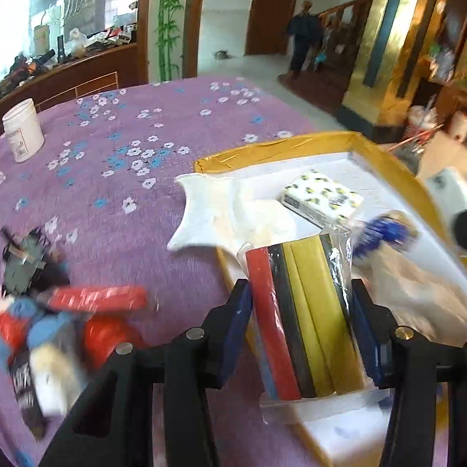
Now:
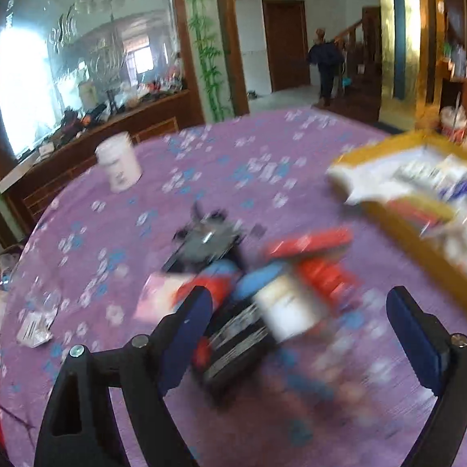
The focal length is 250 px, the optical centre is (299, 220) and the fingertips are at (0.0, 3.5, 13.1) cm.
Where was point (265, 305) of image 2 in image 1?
[33, 371]
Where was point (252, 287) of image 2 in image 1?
[35, 340]
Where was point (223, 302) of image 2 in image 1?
[19, 345]
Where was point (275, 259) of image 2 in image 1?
[59, 310]
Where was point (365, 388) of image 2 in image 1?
out of view
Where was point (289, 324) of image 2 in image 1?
[46, 402]
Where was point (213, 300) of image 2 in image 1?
[8, 343]
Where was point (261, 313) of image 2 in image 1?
[32, 377]
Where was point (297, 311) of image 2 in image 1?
[53, 391]
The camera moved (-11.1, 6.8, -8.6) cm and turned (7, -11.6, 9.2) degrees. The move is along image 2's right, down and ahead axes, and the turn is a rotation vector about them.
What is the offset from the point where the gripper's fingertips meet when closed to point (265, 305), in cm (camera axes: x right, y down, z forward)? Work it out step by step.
Match in image 1: (33, 371)
Lens distortion: too large to triangulate
Depth ~ 16.0 cm
Right of the camera ~ -2.3 cm
Down from the camera ~ 5.7 cm
Offset = (right, down, depth) - fingertips = (-2.3, 5.7, 16.0) - (0.0, 3.5, 13.1) = (-2.3, 2.2, 2.9) cm
Between the fingers? no
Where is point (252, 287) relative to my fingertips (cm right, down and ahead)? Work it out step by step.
Match in image 1: (35, 340)
Lens distortion: too large to triangulate
Depth ~ 18.8 cm
Right of the camera ~ -3.7 cm
Down from the camera ~ 5.3 cm
Offset = (right, down, depth) - fingertips = (-3.7, 5.3, 18.8) - (0.0, 3.5, 13.1) = (-3.7, 1.8, 5.7) cm
Between the fingers? no
